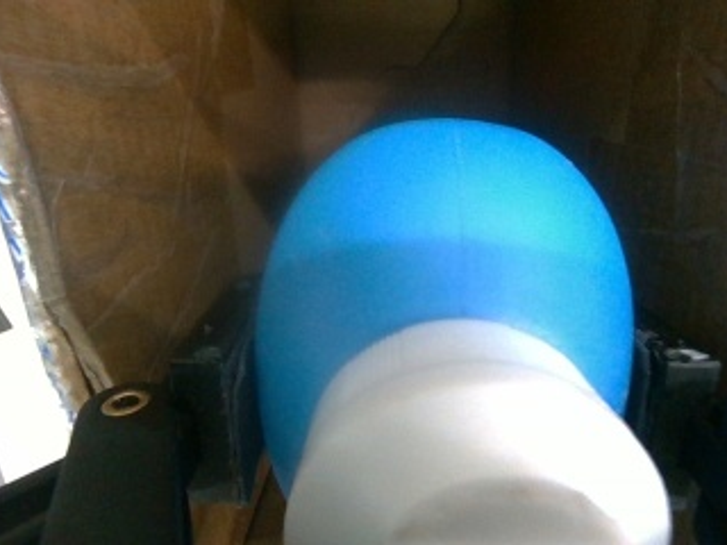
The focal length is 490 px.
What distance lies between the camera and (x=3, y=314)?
275mm

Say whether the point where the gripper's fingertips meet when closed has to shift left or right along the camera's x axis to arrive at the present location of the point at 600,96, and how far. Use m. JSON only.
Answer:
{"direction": "right", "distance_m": 0.047}

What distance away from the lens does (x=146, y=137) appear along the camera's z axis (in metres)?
0.087

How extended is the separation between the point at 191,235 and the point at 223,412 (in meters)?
0.044

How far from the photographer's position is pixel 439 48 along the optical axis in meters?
0.198

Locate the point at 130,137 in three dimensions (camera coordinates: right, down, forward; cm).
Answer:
(-3.9, -2.3, 8.2)

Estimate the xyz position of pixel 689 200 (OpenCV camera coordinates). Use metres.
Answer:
(0.057, -0.012, 0.085)

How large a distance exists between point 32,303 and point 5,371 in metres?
0.283

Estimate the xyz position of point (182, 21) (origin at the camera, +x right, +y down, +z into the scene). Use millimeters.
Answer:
(-37, -52, 101)

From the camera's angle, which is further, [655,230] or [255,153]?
[255,153]

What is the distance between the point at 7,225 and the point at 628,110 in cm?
11.4

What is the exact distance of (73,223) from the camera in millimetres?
69

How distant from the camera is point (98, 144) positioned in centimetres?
7.4

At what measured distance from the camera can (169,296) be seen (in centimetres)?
8.6

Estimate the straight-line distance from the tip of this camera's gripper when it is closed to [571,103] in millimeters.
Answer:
76

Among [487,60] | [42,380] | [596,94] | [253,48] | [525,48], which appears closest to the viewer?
[596,94]

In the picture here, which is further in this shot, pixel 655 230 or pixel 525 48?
pixel 525 48

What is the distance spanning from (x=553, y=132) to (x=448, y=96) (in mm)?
65

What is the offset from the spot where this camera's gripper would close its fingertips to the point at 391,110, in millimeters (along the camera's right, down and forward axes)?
(2, -76, 93)

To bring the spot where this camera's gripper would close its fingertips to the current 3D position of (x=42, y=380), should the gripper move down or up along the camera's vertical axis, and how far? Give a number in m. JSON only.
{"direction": "down", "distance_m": 0.056}

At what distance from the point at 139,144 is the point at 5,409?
0.972 ft

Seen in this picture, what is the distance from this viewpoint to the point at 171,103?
9.6cm

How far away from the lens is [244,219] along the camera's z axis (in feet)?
0.438

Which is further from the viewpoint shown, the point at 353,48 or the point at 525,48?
the point at 353,48

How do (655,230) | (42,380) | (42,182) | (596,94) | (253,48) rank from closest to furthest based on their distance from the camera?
(42,182) → (655,230) → (596,94) → (253,48) → (42,380)

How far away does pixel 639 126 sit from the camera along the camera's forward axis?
0.100m
